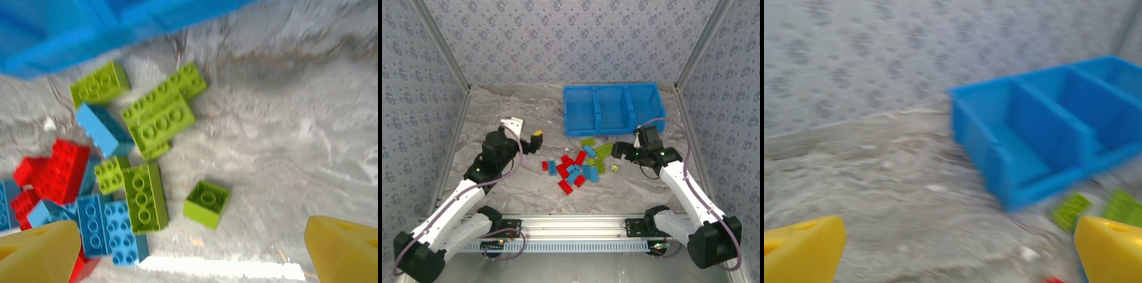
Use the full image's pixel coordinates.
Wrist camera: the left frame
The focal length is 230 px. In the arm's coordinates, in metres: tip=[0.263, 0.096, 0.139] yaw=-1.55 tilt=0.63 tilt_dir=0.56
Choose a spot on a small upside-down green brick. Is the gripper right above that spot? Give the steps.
Small upside-down green brick: at (206, 203)
Spot straight below the gripper: (240, 190)
Error right in the picture ≈ -0.025 m
Error up in the picture ≈ -0.007 m
Picture right, in the arm's axes = (cos(yaw), sin(yaw)) = (cos(-1.55), sin(-1.55)) = (0.021, -1.000)
Picture up, in the arm's axes = (-sin(yaw), cos(yaw)) = (1.000, 0.021)
Move = error right × picture right + error up × picture up = -0.025 × (0.021, -1.000) + (-0.007) × (1.000, 0.021) = (-0.008, 0.025) m
New position = tip + move = (0.263, 0.096) + (-0.008, 0.025) = (0.255, 0.121) m
Length of the move = √((-0.008)² + 0.025²) = 0.026 m
Lined up (within 0.02 m)? 0.026 ≥ 0.02, so no
